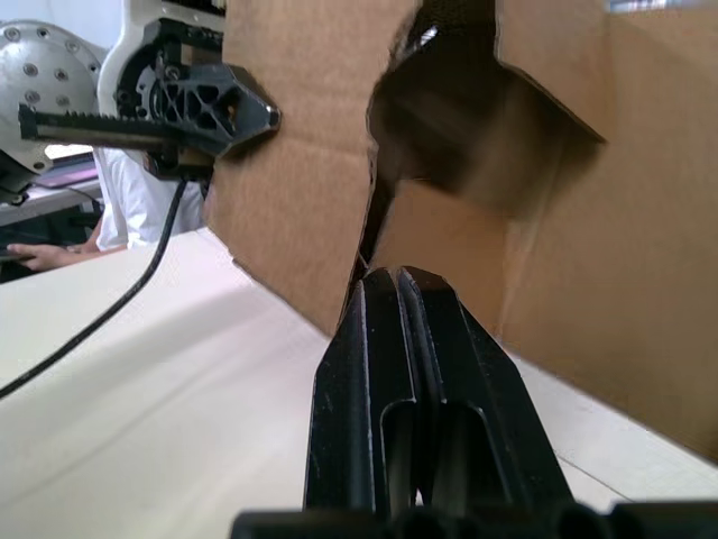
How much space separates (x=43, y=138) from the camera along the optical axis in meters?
0.143

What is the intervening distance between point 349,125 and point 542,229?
63 millimetres

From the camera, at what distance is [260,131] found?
0.126 meters

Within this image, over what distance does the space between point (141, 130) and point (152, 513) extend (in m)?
0.222

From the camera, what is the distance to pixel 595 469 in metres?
0.279

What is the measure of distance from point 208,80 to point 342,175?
0.072m

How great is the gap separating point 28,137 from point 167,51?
0.059 m

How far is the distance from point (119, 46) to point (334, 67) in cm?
12.1

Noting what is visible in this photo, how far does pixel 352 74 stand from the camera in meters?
0.100

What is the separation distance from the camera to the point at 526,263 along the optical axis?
0.417 feet

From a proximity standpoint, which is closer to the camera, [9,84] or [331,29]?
[331,29]

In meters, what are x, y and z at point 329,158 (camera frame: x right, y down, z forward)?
(-0.007, -0.026, 0.107)

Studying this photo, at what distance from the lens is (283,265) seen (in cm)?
12.2

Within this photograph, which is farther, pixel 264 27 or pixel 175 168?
pixel 175 168

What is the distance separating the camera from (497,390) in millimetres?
63

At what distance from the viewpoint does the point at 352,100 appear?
0.329ft

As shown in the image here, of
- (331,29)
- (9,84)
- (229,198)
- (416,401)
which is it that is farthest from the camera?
(9,84)

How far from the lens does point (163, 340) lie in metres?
0.400

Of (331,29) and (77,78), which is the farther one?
(77,78)

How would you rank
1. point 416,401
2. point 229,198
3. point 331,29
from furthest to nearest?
point 229,198 > point 331,29 > point 416,401

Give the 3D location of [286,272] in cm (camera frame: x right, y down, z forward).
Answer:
(-2.0, 0.1, 12.0)

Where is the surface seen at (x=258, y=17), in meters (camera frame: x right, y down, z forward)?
(-0.030, -0.073, 0.127)

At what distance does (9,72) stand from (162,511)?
0.811ft
